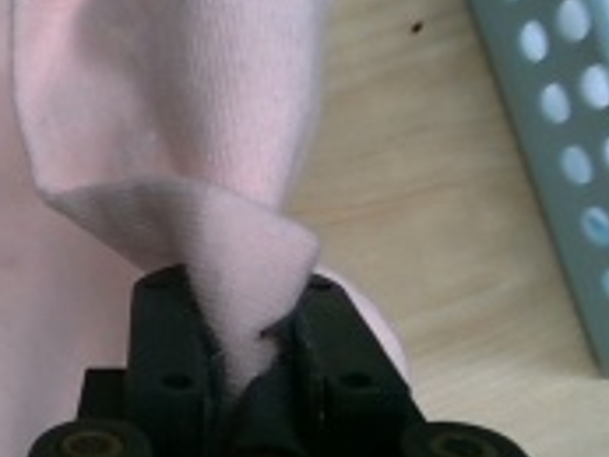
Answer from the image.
the spot at pixel (431, 448) camera distance: 8 centimetres
Distance (the spot at pixel (205, 261), the spot at pixel (22, 430)): 10 centimetres
sensor-to-spot at pixel (244, 219) distance: 9 centimetres
